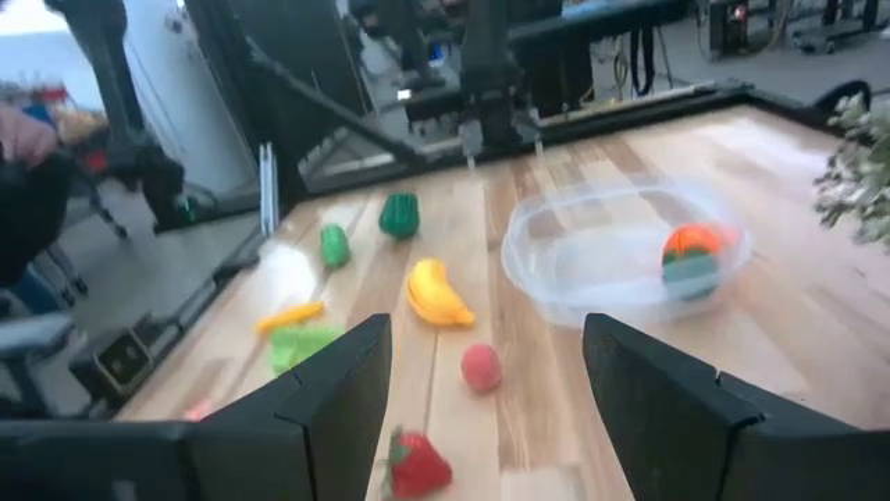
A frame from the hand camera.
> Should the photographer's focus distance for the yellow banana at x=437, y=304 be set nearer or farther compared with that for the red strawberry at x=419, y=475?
Farther.
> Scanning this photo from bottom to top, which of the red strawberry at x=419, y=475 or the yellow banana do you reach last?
The yellow banana.
